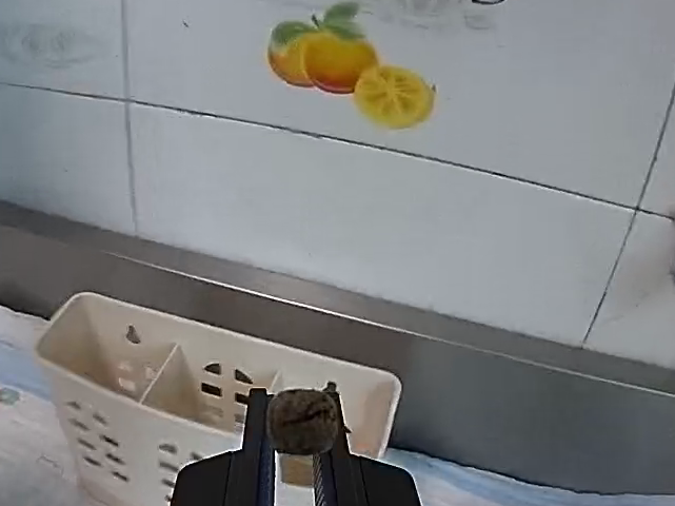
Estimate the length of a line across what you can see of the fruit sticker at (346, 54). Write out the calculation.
Actual size ≈ 9.8 cm
Edge pixels: (279, 23), (435, 95)
Size in the image = √((435 − 279)² + (95 − 23)²) = 172 px
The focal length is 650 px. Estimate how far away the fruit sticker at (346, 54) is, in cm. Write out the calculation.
Depth = focal length × actual size ÷ size in the image = 650 × 9.8 ÷ 172 = 37.0 cm
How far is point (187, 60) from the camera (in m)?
0.389
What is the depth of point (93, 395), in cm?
32.6
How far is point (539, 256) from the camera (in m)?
0.380
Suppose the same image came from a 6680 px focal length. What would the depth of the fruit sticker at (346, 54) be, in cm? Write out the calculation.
Depth = focal length × actual size ÷ size in the image = 6680 × 9.8 ÷ 172 = 380.6 cm
